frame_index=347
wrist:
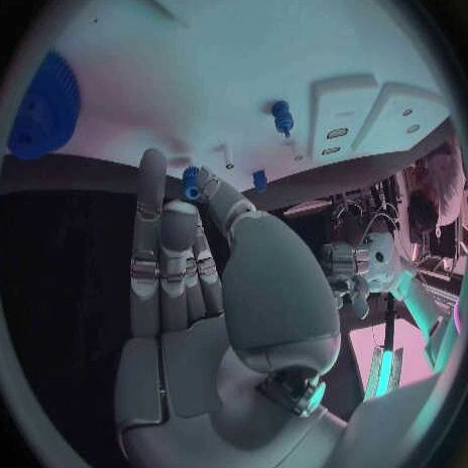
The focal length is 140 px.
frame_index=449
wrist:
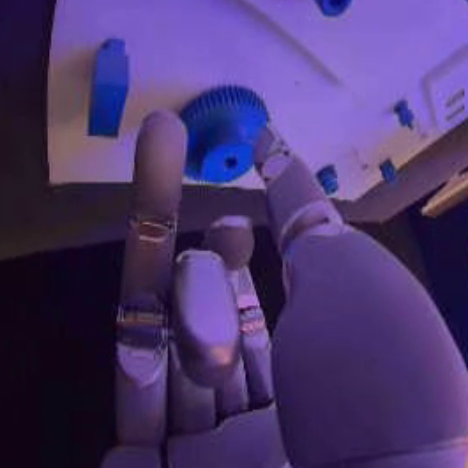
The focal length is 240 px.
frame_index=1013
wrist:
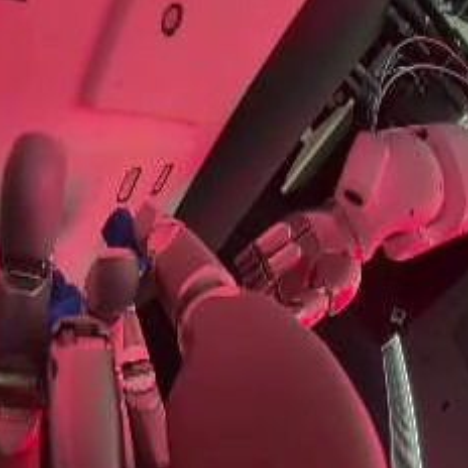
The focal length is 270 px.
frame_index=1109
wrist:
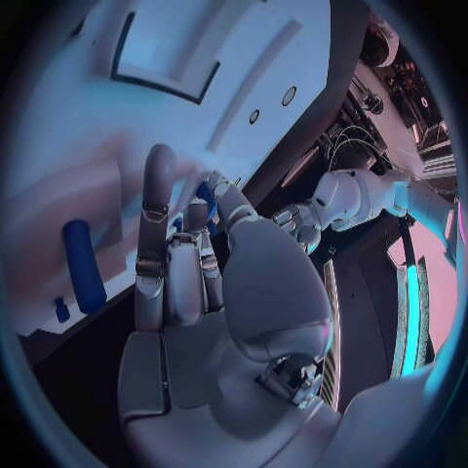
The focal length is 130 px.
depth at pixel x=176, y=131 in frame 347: 0.088 meters
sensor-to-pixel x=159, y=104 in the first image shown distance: 0.061 meters
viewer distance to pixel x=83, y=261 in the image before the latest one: 0.174 meters
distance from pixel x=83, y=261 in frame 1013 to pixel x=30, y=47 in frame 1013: 0.132 meters
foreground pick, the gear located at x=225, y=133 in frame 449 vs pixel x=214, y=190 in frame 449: the gear located at x=225, y=133 in frame 449
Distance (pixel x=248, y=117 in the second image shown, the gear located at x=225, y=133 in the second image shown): 0.014 meters
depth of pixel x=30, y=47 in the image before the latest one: 0.069 meters
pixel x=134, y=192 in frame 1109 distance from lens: 0.080 meters
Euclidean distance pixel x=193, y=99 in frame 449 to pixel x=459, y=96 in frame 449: 0.244 meters
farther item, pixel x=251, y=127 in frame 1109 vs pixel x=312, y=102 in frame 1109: pixel x=312, y=102 in frame 1109
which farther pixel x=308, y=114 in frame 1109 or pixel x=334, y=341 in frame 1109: pixel x=334, y=341 in frame 1109
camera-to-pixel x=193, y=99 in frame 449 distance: 0.119 meters
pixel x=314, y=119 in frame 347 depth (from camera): 0.088 meters
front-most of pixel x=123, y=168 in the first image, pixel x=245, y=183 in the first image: pixel x=123, y=168 in the first image
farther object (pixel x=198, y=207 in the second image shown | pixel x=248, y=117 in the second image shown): pixel x=198, y=207 in the second image shown
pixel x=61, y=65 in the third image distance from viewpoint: 0.084 meters
